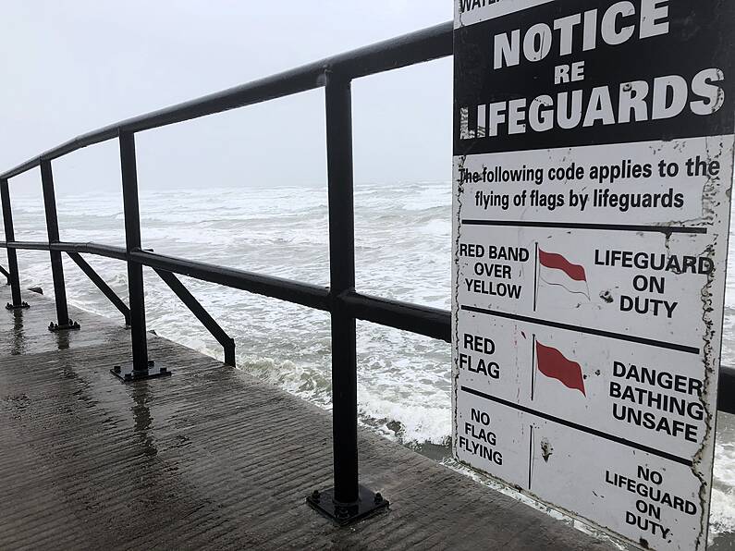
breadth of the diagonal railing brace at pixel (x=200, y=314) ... 0.04 meters
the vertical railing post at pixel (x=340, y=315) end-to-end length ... 1.06 meters
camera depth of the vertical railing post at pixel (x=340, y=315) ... 2.27 meters
